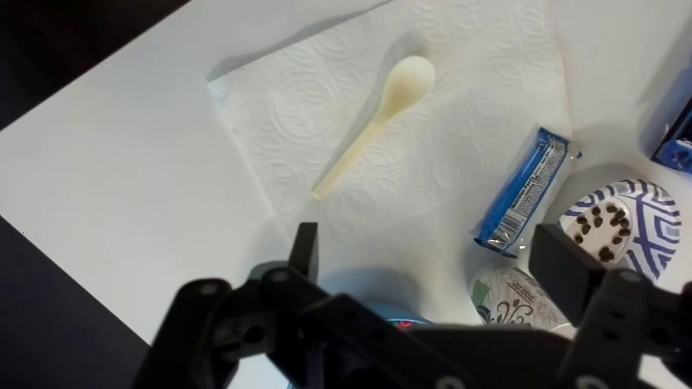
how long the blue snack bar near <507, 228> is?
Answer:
Roughly 4.8in.
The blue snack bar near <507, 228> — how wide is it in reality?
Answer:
I'd say 1.6in.
